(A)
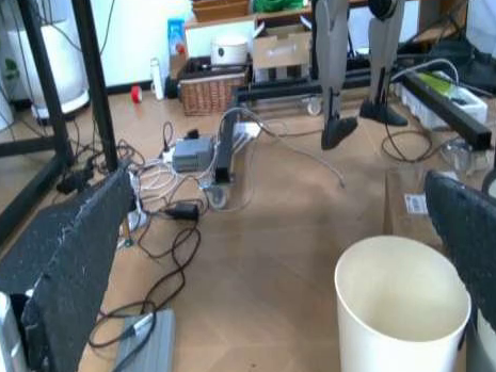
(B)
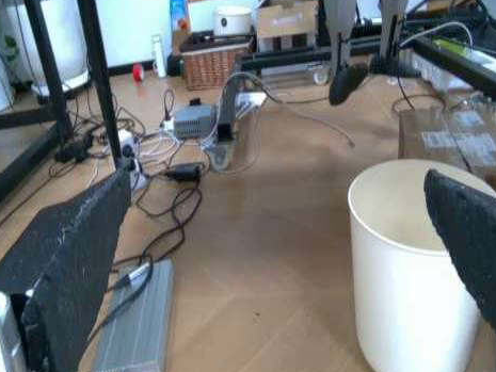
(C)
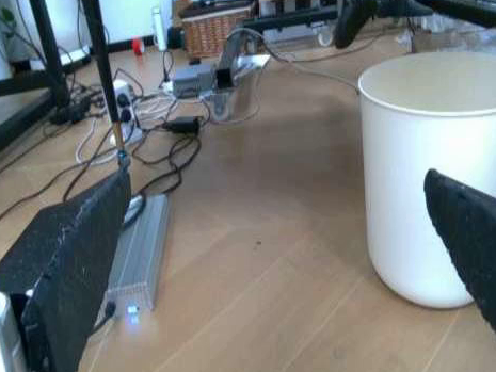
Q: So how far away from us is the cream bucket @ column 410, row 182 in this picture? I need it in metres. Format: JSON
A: {"result_m": 0.45}
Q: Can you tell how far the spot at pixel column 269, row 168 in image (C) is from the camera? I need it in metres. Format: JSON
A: {"result_m": 0.93}
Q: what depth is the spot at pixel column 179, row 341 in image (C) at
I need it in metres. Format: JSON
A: {"result_m": 0.56}
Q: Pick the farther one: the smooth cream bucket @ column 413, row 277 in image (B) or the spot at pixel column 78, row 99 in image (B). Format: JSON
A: {"result": "spot at pixel column 78, row 99 in image (B)"}
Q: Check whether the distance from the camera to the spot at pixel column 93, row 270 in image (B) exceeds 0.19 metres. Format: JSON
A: {"result": false}
